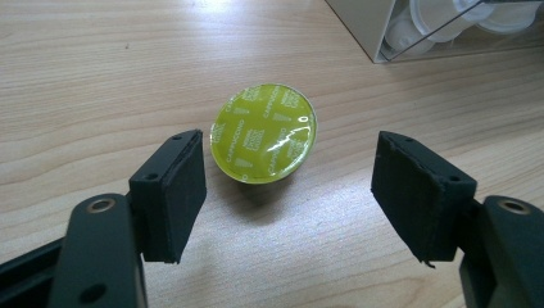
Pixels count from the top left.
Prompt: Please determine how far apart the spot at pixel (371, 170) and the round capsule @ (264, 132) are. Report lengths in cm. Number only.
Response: 8.1

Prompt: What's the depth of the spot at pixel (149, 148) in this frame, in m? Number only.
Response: 0.161

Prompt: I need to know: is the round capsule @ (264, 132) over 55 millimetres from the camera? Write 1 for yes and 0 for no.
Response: 1

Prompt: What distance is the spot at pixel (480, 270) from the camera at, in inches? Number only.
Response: 2.5

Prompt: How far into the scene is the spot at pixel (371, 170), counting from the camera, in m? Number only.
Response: 0.172

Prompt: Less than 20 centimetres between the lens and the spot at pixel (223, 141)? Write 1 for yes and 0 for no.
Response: 1

